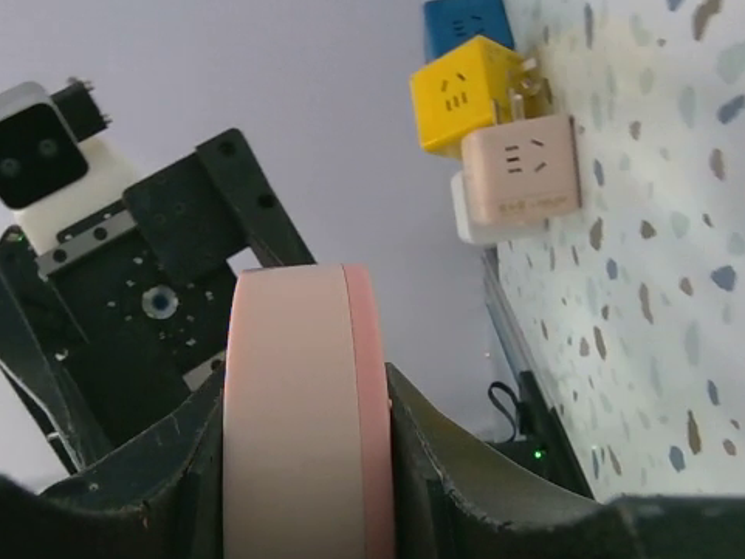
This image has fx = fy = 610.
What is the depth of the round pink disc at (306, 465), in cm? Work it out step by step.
True size ≈ 2.8 cm
Edge pixels: (223, 465), (391, 465)
Size in the image = 391 - 223 = 168 px
Depth = focal length · true size / size in the image = 610 · 2.8 / 168 = 10.2 cm
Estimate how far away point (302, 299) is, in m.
0.12
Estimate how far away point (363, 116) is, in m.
0.63
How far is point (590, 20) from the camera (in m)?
0.29
